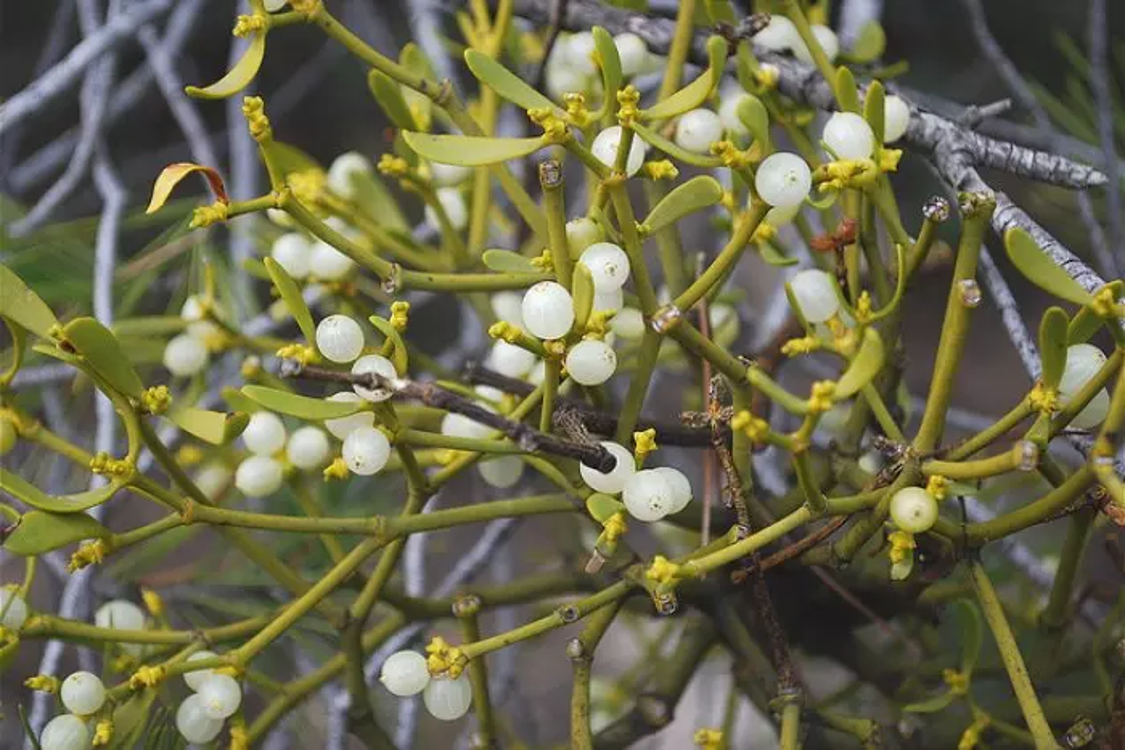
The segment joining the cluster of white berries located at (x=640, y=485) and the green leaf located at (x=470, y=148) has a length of 6 centimetres.
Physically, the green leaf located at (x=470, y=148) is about 2 centimetres in length.
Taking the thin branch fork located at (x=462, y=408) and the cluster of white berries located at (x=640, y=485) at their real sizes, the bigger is the thin branch fork.
